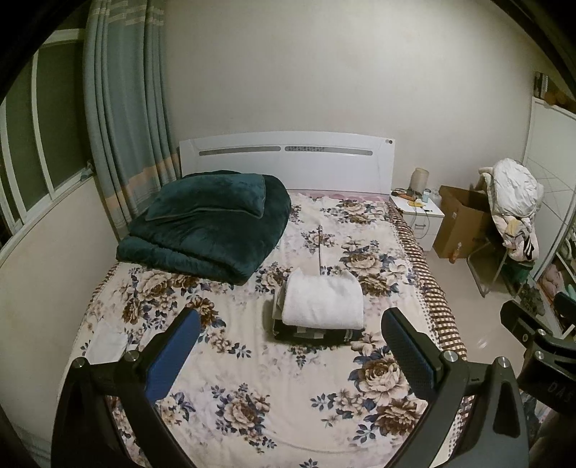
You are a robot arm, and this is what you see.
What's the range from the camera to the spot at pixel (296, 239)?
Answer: 1.22m
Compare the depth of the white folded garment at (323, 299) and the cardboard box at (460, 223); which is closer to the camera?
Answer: the white folded garment
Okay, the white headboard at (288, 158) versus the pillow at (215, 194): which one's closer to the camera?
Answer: the pillow
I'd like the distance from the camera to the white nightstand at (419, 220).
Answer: 1.57m
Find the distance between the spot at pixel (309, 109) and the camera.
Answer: 1.46m
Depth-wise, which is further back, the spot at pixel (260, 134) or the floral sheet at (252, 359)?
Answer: the spot at pixel (260, 134)
